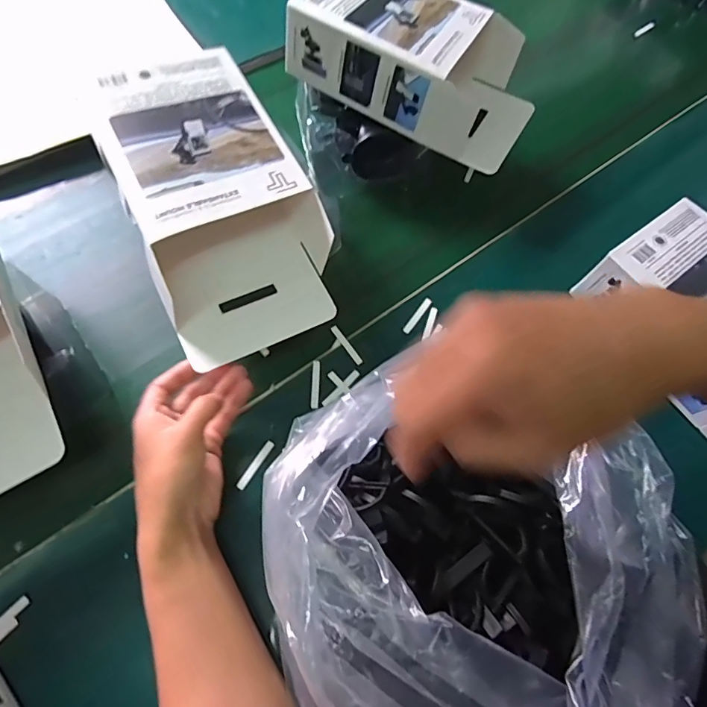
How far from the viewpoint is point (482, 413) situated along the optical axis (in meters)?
0.180

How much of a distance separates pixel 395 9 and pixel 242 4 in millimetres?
333

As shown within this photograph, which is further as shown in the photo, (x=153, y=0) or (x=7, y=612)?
(x=153, y=0)

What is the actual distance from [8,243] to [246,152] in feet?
0.920

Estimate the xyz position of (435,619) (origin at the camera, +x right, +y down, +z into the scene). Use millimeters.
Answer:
(46, 148, 255)

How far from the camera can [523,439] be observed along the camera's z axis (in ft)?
0.589

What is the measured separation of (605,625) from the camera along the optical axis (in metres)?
0.252

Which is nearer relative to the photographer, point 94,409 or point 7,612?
point 7,612

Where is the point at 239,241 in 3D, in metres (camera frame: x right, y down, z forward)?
(-0.098, -0.097, 0.397)

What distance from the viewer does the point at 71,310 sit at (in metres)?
0.459

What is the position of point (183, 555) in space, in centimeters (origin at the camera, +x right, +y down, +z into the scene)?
(-11.5, 13.6, 30.9)

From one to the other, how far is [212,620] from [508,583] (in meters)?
0.198

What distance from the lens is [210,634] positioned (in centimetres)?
29.5

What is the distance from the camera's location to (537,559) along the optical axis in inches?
12.26

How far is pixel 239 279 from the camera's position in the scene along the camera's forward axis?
1.311ft

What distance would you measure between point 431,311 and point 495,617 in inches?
10.95

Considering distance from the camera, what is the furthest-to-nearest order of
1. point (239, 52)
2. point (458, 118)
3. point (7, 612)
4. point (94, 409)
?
1. point (239, 52)
2. point (458, 118)
3. point (94, 409)
4. point (7, 612)

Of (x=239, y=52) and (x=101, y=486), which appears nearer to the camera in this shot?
(x=101, y=486)

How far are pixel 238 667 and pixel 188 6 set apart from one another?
2.667 feet

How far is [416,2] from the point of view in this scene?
47.9cm

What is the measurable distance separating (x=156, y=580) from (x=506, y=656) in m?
0.220

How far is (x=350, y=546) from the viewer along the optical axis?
0.908ft

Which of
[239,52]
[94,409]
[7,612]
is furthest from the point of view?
[239,52]
